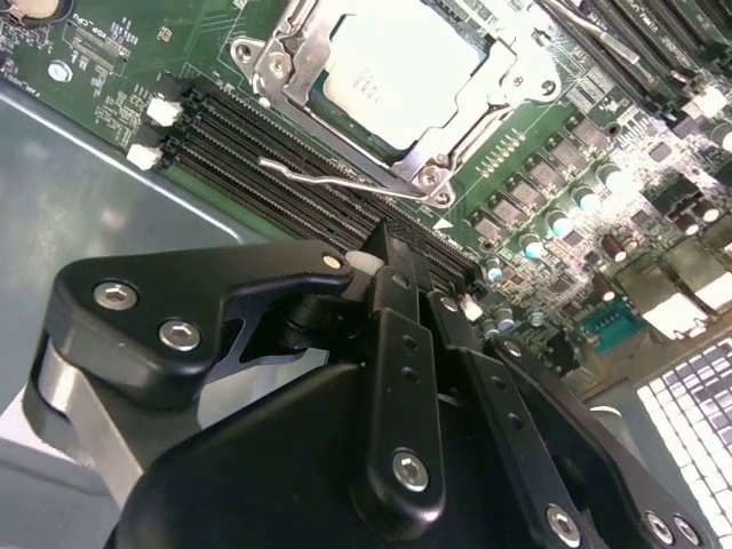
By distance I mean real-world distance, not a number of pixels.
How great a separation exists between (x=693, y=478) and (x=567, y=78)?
15.6 centimetres

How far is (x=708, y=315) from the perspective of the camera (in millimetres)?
188

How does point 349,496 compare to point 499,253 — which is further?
point 499,253

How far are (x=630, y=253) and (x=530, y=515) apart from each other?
0.580ft

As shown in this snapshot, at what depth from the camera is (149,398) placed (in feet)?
0.23

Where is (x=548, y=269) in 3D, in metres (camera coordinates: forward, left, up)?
(0.212, -0.086, 0.001)

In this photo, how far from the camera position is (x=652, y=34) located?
0.15 meters

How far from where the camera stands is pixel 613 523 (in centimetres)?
8.2

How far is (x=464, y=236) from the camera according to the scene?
20.4cm

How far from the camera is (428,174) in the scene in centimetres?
18.0

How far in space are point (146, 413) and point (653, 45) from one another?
18.6 cm

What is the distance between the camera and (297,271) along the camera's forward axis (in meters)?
0.10

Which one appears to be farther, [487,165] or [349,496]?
[487,165]

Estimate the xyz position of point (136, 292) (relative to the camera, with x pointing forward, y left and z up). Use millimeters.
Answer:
(76, 39, -4)

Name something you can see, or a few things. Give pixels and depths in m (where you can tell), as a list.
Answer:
- thin wire lever [310, 178]
- socket [390, 79]: 0.158 m

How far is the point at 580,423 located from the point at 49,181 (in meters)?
0.20

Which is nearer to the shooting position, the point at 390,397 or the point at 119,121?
the point at 390,397

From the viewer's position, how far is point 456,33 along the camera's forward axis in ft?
0.49
